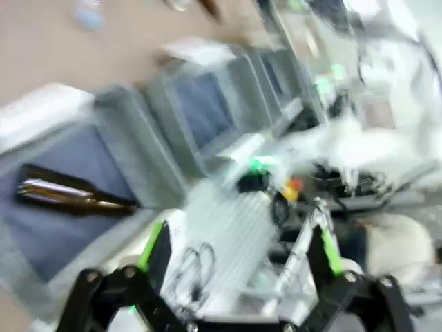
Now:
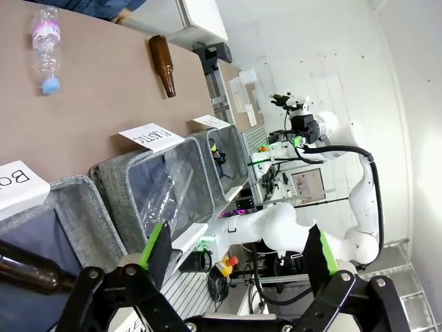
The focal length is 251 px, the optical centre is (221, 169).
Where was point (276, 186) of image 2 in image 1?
[342, 112]
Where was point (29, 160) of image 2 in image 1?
[68, 83]
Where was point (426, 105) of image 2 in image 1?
out of view
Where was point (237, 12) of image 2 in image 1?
out of view
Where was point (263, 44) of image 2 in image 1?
out of view
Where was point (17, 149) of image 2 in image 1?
[55, 76]
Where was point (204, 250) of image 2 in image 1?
[265, 170]
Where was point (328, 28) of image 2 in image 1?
out of view
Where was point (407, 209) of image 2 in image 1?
out of view
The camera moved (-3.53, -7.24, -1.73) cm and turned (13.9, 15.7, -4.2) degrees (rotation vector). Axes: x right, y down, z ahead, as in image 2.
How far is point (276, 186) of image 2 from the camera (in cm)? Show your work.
Same point in image 1: (342, 112)
Lens distortion: too large to triangulate
Estimated depth ≈ 243.8 cm
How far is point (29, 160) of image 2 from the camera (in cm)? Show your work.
Same point in image 1: (68, 83)
Lens distortion: too large to triangulate
Estimated depth ≈ 31.4 cm
